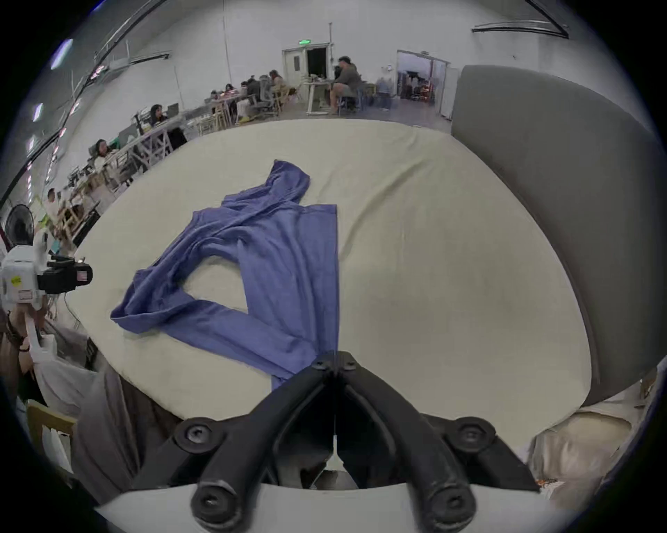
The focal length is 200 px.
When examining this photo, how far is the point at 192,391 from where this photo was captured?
188mm

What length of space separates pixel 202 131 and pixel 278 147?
16.580 ft

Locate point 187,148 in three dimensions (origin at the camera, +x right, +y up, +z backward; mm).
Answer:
(-1000, 813, -947)

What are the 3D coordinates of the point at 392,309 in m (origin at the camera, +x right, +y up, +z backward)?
(0.082, -0.060, -0.264)

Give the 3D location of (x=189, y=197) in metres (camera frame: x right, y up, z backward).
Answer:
(-0.449, 0.216, -0.484)

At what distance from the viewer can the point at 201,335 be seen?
0.782 ft

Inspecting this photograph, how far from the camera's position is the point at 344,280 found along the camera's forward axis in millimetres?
295

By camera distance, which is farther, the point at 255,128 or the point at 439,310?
the point at 255,128

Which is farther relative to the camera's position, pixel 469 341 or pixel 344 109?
pixel 344 109

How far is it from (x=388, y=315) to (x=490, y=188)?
0.609m

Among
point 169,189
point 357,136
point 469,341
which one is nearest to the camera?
point 469,341

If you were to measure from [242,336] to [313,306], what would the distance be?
0.106 meters

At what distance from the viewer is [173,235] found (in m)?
0.378

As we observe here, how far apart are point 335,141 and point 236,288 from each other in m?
0.704

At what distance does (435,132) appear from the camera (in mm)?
930

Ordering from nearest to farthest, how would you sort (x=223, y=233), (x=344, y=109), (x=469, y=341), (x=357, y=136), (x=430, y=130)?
(x=469, y=341) < (x=223, y=233) < (x=357, y=136) < (x=430, y=130) < (x=344, y=109)

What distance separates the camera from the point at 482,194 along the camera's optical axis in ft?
1.529

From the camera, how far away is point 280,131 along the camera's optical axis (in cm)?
86.1

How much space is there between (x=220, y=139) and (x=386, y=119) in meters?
3.870

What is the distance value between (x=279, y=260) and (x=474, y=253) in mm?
358

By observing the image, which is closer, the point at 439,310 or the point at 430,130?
the point at 439,310

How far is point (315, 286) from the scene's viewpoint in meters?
0.286

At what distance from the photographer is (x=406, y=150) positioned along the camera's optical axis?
2.137 ft
